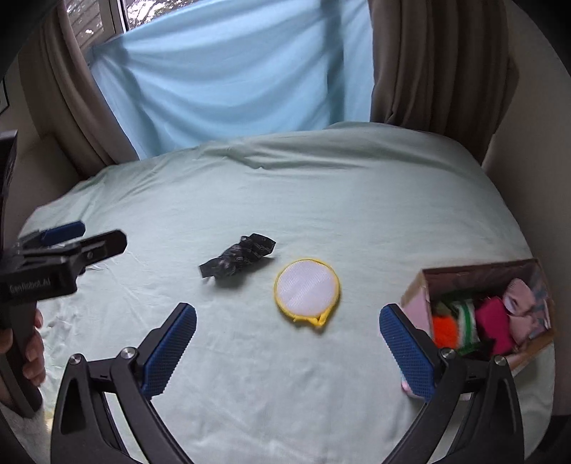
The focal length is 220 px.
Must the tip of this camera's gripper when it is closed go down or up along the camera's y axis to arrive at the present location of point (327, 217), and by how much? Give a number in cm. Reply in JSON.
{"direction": "up", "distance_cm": 9.1}

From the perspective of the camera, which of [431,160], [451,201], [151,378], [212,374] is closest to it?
[151,378]

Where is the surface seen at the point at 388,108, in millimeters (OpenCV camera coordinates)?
(348, -459, 578)

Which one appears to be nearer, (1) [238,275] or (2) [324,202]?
(1) [238,275]

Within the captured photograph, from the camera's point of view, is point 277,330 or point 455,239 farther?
point 455,239

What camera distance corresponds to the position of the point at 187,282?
15.61 inches

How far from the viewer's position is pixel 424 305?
22.3 cm

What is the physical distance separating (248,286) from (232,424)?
24.2 cm

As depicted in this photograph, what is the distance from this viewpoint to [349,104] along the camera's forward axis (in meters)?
0.772

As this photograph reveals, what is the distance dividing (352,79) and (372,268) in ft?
2.569

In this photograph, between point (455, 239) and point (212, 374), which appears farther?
point (455, 239)

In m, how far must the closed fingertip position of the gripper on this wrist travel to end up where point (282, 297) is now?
0.224

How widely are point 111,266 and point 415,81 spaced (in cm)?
104.4

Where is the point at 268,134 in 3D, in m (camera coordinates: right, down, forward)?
(-0.051, -0.330, 0.604)

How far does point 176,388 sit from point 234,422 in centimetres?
11.5

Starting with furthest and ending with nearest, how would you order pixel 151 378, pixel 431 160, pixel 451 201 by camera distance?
pixel 431 160 → pixel 451 201 → pixel 151 378

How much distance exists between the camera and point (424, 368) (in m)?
0.064

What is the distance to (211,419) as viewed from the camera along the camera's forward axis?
24.2cm

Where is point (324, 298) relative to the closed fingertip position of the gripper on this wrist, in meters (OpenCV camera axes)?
(0.060, 0.050, 0.208)

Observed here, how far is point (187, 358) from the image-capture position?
1.012 ft

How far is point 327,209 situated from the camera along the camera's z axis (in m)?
0.459

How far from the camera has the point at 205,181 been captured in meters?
0.578

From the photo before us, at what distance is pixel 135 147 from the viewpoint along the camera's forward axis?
913 mm

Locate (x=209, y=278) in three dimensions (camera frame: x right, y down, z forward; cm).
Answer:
(-14.5, 6.6, 39.6)

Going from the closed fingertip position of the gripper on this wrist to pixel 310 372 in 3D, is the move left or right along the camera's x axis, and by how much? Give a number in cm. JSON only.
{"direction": "right", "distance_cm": 3.5}

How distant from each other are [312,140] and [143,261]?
1.780ft

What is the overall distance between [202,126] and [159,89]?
299mm
